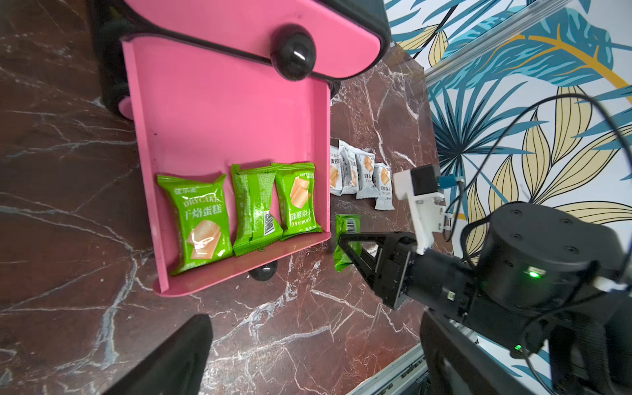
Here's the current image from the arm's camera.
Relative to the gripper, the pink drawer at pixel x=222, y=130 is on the left.
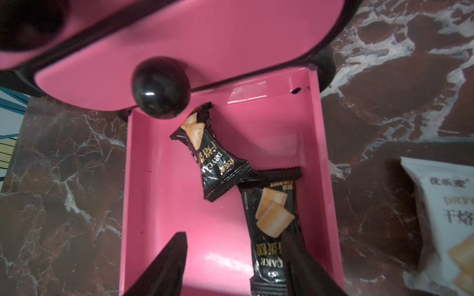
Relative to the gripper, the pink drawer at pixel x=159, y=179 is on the left.
